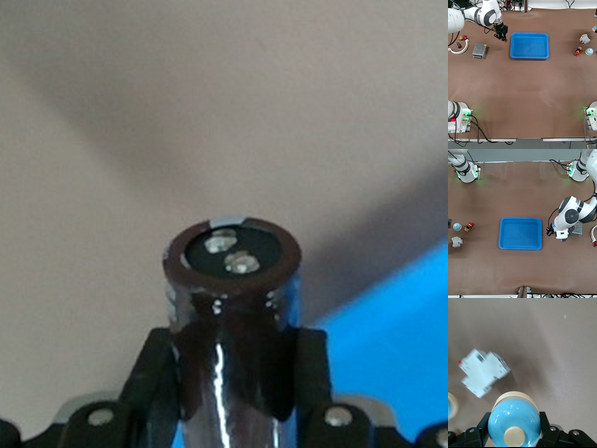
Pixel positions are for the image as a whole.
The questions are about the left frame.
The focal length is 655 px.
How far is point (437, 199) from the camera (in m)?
0.259
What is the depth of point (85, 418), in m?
0.118
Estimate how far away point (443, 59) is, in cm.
24.2
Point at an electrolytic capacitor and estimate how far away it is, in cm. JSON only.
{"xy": [231, 345], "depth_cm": 13.7}
